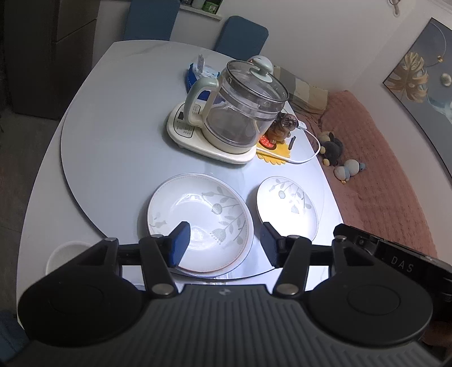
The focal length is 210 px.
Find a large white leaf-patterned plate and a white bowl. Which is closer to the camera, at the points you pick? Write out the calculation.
Large white leaf-patterned plate: at (217, 214), depth ≈ 40.4 cm
White bowl: at (66, 251), depth ≈ 25.5 cm
Depths: 25.5 < 40.4
Closer to the camera: white bowl
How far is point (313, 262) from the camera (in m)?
0.094
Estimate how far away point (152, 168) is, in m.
0.431
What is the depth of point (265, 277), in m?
0.408
